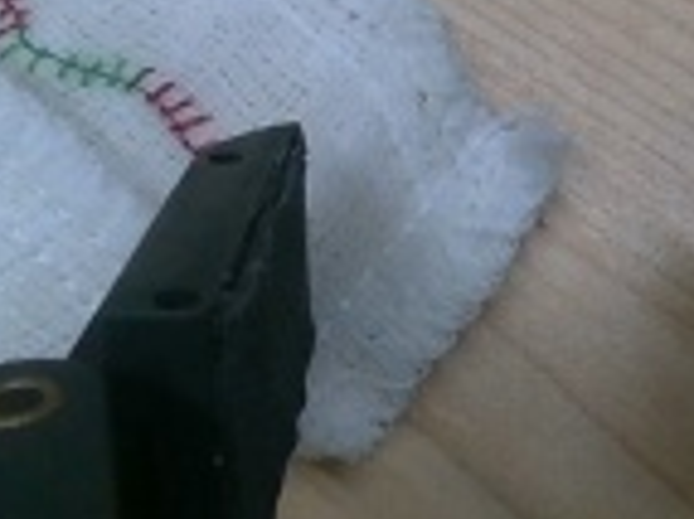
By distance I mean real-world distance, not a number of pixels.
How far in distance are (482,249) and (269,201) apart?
0.036 meters

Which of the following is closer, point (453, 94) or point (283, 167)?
point (283, 167)

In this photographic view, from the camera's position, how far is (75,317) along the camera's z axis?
0.094 meters

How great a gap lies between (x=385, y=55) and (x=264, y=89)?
0.047 feet

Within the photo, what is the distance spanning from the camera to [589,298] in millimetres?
113

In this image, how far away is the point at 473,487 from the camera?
108 millimetres

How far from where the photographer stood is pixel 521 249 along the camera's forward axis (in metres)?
0.115

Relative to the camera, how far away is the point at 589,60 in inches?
4.75

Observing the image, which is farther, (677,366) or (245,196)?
(677,366)

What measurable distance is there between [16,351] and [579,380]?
0.055 meters

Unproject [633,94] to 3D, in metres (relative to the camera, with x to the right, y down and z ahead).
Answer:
(0.033, -0.019, 0.119)

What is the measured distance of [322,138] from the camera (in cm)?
10.7

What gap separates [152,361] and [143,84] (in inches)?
2.16

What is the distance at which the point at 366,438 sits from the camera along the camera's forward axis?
10.9cm

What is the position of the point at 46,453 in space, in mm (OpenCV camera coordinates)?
(-17, 11, 64)

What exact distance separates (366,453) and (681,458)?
0.032 meters

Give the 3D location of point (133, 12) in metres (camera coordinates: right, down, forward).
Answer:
(-0.024, -0.028, 0.121)

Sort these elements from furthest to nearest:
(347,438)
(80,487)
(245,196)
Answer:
(347,438), (245,196), (80,487)

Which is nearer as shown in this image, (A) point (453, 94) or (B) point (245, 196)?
(B) point (245, 196)

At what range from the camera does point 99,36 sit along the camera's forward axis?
120 millimetres

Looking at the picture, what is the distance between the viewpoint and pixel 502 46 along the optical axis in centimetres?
12.2

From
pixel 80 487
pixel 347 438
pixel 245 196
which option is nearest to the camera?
pixel 80 487
